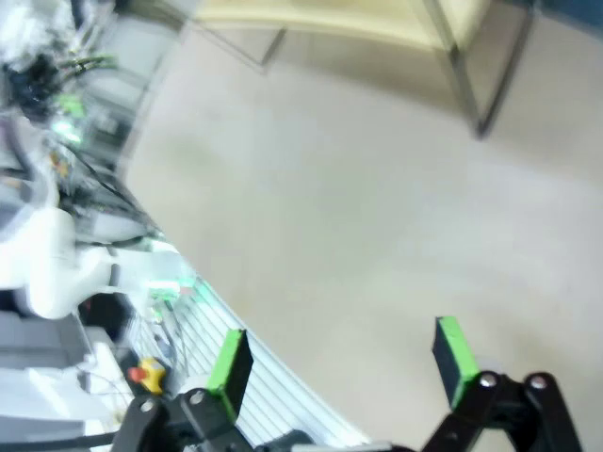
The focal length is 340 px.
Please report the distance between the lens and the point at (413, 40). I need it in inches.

Roughly 8.7 inches from the viewpoint.

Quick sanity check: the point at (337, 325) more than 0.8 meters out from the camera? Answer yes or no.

no

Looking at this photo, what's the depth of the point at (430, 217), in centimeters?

Roughly 36.0 centimeters from the viewpoint.

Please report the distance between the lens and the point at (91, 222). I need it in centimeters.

197.5 centimeters or so.

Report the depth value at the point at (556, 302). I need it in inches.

10.4 inches from the camera.

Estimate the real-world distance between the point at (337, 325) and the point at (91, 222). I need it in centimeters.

Just about 208.8 centimeters.

